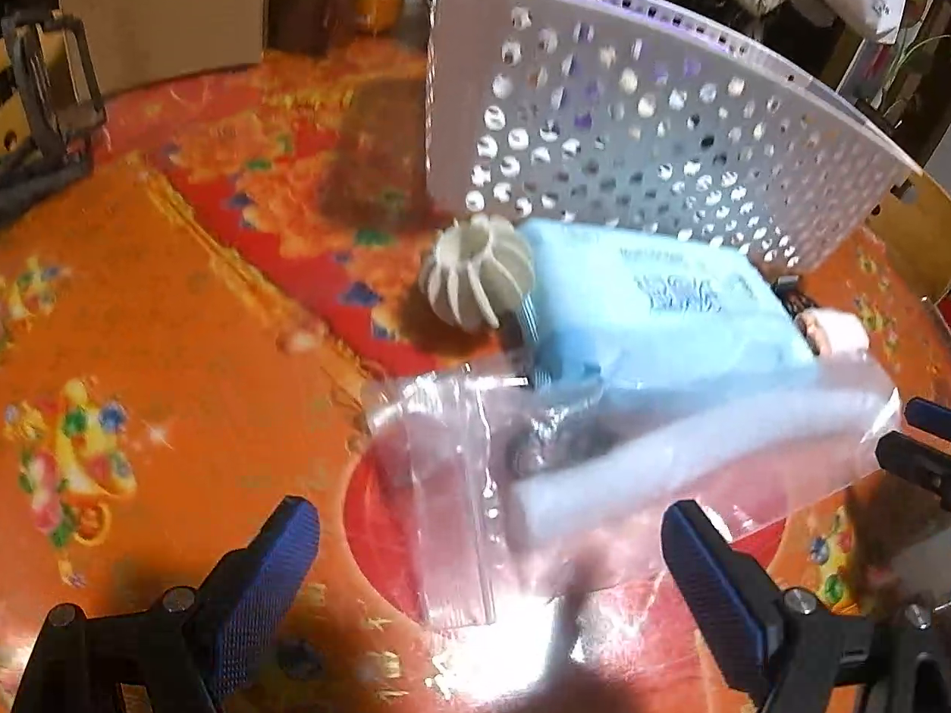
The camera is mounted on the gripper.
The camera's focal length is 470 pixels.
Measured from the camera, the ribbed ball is 0.159 m away.
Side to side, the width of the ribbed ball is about 0.043 m.
